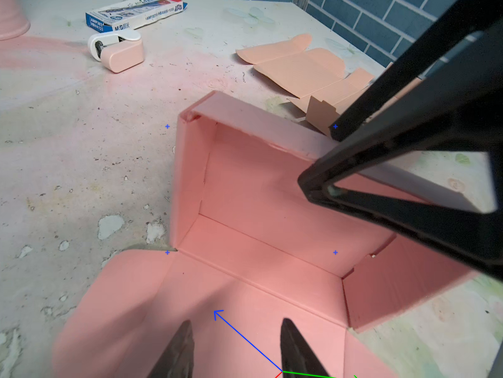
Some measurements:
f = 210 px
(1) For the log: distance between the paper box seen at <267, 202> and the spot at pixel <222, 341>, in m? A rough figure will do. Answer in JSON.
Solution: {"estimate_m": 0.10}
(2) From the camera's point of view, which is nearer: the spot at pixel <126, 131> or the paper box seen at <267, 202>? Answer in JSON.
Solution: {"estimate": "paper box seen at <267, 202>"}
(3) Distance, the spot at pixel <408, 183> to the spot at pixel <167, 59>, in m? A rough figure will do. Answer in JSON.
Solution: {"estimate_m": 0.35}
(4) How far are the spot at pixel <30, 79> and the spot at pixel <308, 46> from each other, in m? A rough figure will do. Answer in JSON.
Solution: {"estimate_m": 0.49}
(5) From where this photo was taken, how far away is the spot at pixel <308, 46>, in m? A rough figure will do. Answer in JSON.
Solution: {"estimate_m": 0.50}
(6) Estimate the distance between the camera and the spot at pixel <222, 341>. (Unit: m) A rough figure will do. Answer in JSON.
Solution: {"estimate_m": 0.14}
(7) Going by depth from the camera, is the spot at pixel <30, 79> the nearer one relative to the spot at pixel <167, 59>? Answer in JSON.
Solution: {"estimate": true}
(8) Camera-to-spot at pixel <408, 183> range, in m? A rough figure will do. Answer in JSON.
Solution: {"estimate_m": 0.11}
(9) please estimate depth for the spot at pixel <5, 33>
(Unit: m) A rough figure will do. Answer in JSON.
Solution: {"estimate_m": 0.26}
